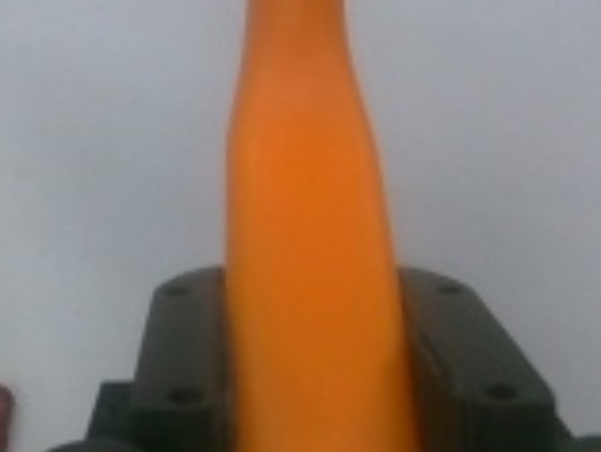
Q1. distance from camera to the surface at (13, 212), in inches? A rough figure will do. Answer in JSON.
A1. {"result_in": 7}

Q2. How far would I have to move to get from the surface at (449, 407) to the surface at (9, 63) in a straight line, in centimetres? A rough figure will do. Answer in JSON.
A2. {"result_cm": 17}

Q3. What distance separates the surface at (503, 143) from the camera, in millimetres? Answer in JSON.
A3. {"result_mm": 211}

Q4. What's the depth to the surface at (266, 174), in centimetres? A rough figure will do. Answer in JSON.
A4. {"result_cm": 9}

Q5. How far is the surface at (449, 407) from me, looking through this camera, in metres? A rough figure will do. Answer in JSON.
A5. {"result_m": 0.08}

